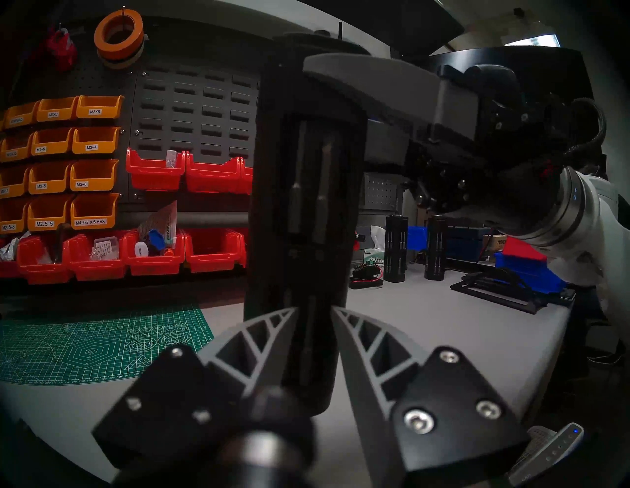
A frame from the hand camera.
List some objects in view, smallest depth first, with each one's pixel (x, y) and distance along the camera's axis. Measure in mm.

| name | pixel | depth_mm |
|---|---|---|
| red plastic bin | [77, 249] | 352 |
| red plastic bin | [146, 174] | 395 |
| red plastic bin | [161, 265] | 407 |
| clear plastic bag | [107, 248] | 418 |
| red plastic bin | [226, 177] | 472 |
| red plastic bin | [247, 174] | 495 |
| blue plastic bin | [536, 274] | 516 |
| red plastic bin | [513, 247] | 570 |
| red plastic bin | [207, 250] | 582 |
| red plastic bin | [243, 232] | 612 |
| blue plastic bin | [417, 237] | 831 |

